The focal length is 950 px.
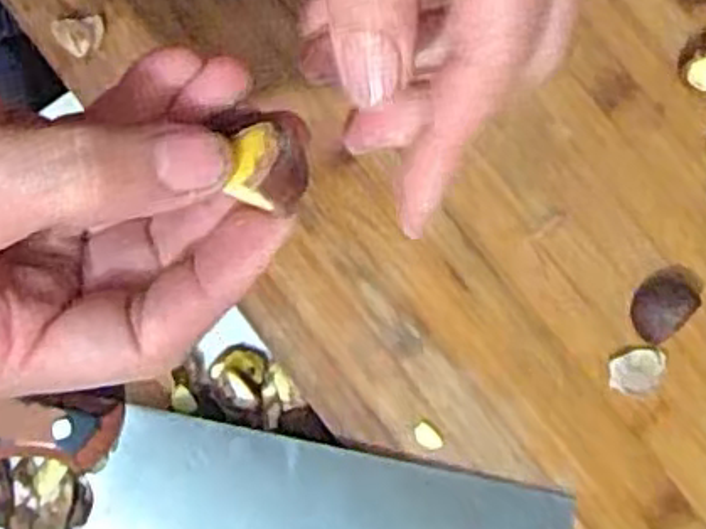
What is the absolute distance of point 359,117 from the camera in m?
0.232

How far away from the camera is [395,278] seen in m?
0.386

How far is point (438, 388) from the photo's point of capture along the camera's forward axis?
0.386m

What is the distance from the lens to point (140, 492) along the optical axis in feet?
1.209

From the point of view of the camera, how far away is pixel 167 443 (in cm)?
37.1

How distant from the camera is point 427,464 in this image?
0.384 metres

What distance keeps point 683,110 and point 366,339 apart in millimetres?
164

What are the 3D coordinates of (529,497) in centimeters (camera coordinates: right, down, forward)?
(6.8, 9.0, 38.7)

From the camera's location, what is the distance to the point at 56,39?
37.7cm

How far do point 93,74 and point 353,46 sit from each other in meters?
0.209

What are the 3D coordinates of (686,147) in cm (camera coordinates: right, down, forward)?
(13.7, -5.0, 40.2)

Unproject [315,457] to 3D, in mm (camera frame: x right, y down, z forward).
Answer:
(-16, 75, 379)

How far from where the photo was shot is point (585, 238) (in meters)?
0.395

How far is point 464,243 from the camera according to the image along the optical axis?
1.279 ft
